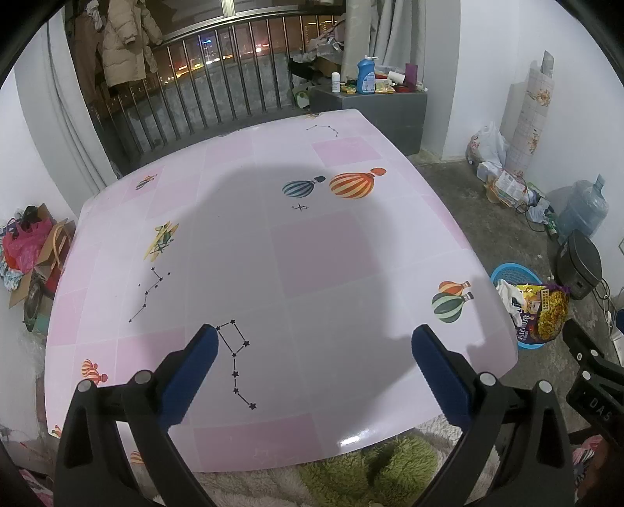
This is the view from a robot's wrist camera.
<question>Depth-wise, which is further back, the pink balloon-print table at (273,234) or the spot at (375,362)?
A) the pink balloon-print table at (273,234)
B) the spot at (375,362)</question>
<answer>A)</answer>
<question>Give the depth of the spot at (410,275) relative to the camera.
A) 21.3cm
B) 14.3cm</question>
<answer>A)</answer>
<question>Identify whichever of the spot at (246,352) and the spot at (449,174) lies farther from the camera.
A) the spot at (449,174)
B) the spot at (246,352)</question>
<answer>A)</answer>
